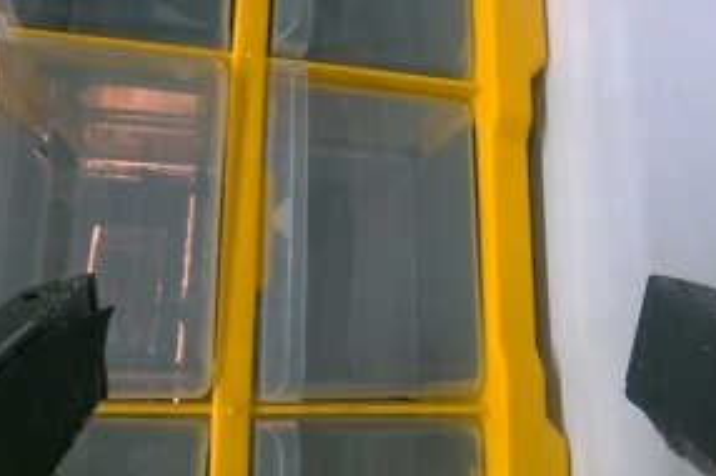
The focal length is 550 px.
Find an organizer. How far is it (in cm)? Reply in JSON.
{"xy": [371, 316], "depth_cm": 18.9}
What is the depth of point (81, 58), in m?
0.183
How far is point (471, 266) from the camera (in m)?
0.201
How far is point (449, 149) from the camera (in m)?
0.209
